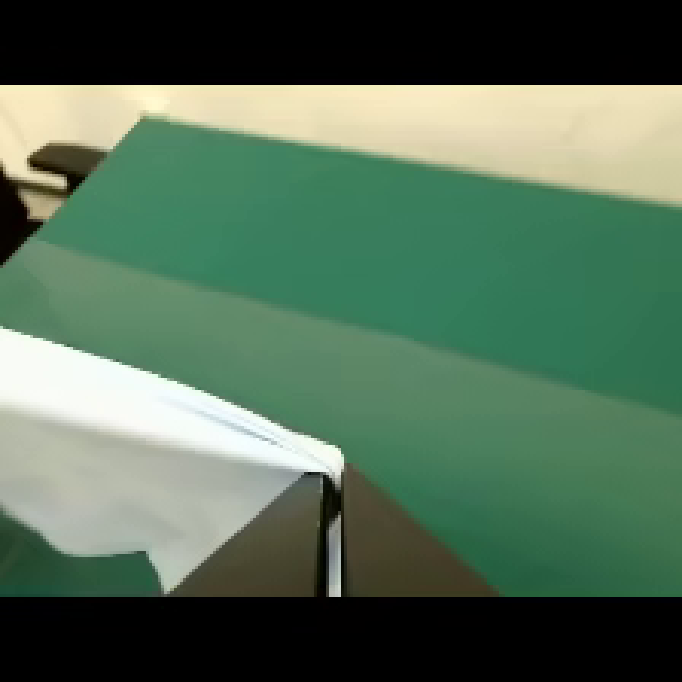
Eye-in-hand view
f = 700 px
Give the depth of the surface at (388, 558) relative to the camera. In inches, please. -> 4.5in
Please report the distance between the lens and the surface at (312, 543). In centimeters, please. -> 12.4cm
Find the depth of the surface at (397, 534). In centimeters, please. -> 12.5cm
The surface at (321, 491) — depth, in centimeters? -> 14.7cm
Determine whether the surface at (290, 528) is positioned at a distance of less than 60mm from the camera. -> no
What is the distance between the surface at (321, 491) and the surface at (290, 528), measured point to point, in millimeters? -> 21mm
